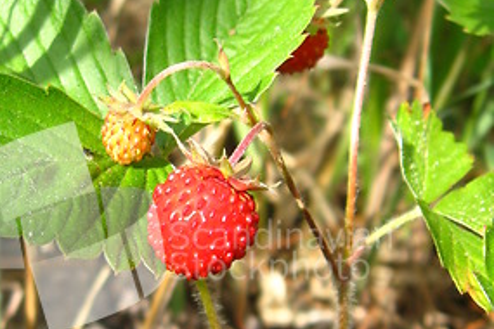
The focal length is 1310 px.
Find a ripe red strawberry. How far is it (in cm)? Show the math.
Position in the image: (201, 220)
Endpoints: (179, 274), (221, 172)
Apparent span = √((221 - 179)² + (274 - 172)²) = 110 px
Physical span ≈ 1.4 cm
Depth = focal length × physical span / apparent span = 1310 × 1.4 / 110 = 16.7 cm
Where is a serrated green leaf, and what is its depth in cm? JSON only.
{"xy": [21, 167], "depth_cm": 18.2}
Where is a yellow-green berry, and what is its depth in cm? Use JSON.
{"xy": [127, 137], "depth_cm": 17.7}
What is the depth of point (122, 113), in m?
0.18
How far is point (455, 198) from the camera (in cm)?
19.1
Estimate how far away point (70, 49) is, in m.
0.19
